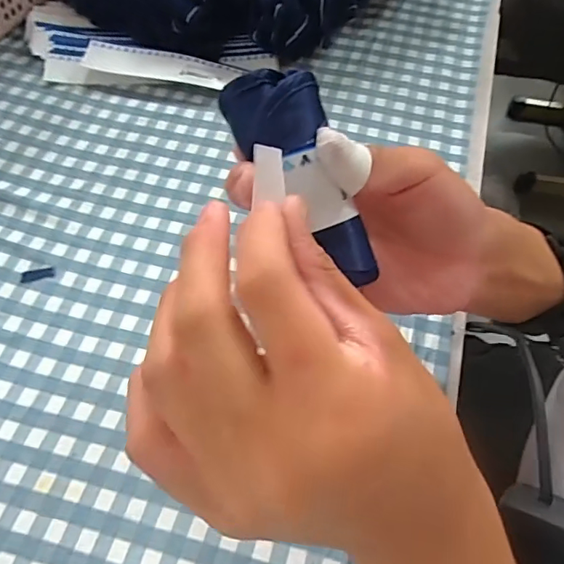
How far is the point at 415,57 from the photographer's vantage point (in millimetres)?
493

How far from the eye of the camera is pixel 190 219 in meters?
0.41

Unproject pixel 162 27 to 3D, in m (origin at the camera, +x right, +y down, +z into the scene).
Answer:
(-0.113, -0.244, 0.465)

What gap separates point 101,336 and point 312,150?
0.23 meters

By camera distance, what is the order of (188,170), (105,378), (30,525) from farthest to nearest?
(188,170)
(105,378)
(30,525)

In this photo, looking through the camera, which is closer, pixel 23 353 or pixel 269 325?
pixel 269 325

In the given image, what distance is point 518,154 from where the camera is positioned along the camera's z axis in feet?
4.58

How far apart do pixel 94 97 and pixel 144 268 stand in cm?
19.5

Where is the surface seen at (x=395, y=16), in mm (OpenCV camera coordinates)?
(124, -291, 523)

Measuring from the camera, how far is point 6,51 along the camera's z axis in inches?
19.36

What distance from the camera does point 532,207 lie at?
1389mm

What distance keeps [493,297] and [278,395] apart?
175 mm

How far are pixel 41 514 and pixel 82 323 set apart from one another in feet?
0.37

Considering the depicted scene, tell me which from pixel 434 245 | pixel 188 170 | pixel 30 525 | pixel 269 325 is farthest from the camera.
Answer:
pixel 188 170

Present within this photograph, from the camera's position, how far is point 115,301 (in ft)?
1.22

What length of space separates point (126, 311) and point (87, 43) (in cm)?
28.9

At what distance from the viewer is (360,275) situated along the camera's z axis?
215 millimetres

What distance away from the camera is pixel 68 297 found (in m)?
0.37

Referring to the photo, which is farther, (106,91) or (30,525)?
(106,91)

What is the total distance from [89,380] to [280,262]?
237mm

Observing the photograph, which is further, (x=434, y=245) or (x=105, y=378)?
(x=105, y=378)

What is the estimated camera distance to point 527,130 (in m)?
1.45

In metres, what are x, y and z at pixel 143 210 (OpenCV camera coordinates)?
(-0.109, -0.060, 0.407)
